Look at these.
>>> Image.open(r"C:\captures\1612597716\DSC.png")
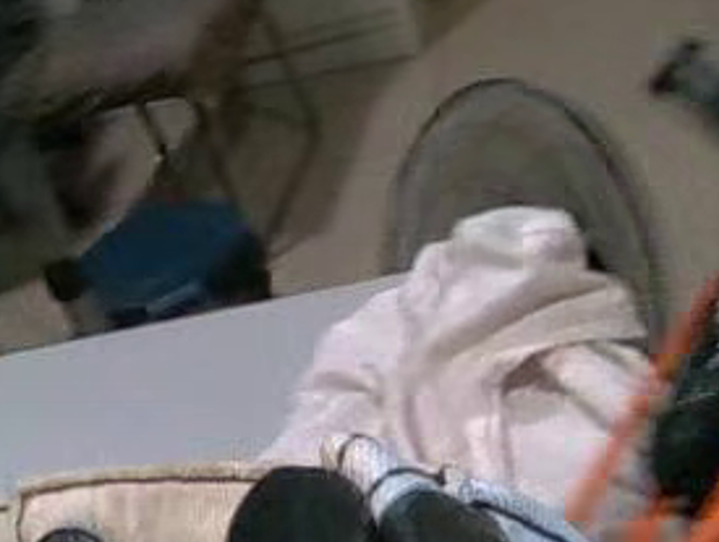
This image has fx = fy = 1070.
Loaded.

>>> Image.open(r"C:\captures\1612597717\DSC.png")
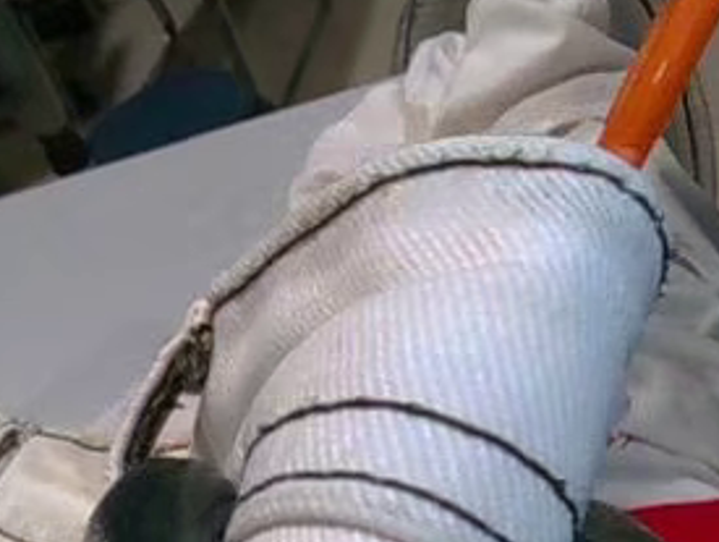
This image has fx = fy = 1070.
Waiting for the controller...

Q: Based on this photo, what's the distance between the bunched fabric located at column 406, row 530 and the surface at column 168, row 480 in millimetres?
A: Just about 19 millimetres.
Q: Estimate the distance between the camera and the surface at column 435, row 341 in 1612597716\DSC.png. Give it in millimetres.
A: Approximately 444 millimetres.
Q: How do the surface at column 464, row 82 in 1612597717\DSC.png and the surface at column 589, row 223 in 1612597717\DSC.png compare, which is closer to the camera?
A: The surface at column 589, row 223 in 1612597717\DSC.png is closer to the camera.
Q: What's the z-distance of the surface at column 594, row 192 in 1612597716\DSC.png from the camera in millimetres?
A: About 1039 millimetres.
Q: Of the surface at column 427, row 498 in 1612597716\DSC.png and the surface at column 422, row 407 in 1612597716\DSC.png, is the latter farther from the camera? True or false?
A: true
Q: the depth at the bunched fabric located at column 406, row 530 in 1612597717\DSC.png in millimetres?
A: Somewhere near 63 millimetres.
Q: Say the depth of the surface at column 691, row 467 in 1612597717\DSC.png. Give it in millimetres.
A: The surface at column 691, row 467 in 1612597717\DSC.png sits about 287 millimetres away.
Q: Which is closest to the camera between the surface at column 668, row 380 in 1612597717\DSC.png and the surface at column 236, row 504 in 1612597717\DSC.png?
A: Pretty sure it's the surface at column 236, row 504 in 1612597717\DSC.png.
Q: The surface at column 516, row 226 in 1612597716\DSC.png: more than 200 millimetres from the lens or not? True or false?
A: true
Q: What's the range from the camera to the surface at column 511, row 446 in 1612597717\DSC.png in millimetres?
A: The depth is 67 millimetres.
